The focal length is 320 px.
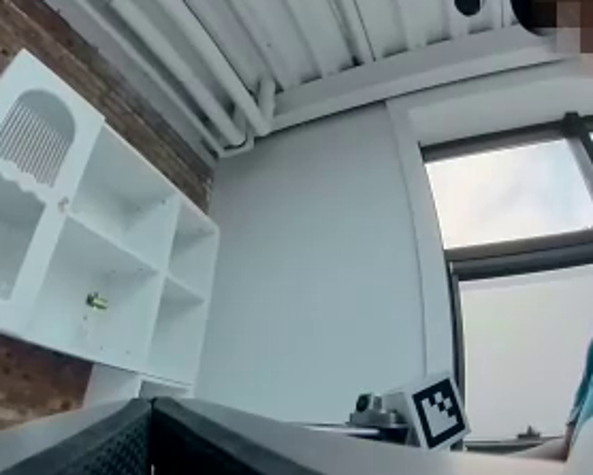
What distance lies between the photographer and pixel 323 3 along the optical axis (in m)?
1.532

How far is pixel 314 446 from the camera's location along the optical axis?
0.079m

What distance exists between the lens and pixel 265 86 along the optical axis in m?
1.884

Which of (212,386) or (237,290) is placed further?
(237,290)

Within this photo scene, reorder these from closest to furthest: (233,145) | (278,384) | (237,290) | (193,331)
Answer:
(193,331) → (278,384) → (237,290) → (233,145)

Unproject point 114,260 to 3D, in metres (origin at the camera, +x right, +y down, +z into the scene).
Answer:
(-0.536, 0.071, 0.860)

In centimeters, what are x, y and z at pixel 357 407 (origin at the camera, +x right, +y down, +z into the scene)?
(7.4, 17.6, 33.9)

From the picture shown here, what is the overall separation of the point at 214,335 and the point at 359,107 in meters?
1.476

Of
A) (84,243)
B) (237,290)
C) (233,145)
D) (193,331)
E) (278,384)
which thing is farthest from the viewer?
(233,145)

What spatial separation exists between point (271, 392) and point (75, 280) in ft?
3.065

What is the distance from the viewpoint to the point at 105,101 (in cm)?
118.8

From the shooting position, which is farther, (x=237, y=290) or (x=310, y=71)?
(x=310, y=71)

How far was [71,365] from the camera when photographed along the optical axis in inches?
33.54

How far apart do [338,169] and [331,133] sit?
262mm

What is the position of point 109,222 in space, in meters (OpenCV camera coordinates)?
(-0.653, -0.060, 1.020)

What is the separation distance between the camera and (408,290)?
4.532 feet

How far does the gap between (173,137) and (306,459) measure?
6.006 ft

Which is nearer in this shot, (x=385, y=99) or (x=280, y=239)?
(x=280, y=239)

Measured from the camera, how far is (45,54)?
89.2cm

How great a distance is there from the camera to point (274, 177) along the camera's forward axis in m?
1.875

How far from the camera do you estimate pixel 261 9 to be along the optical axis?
4.960ft

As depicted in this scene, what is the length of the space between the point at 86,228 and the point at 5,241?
0.233 meters

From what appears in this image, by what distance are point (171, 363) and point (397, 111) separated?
163.8 centimetres
